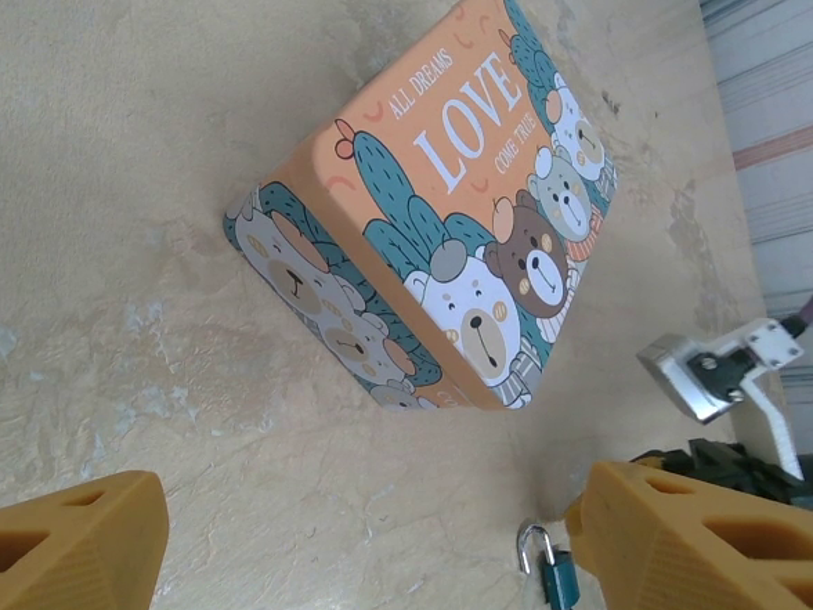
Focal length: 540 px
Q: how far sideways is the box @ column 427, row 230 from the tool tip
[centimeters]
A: right by 2.1 centimeters
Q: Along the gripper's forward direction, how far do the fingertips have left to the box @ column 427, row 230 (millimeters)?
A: 115 millimeters
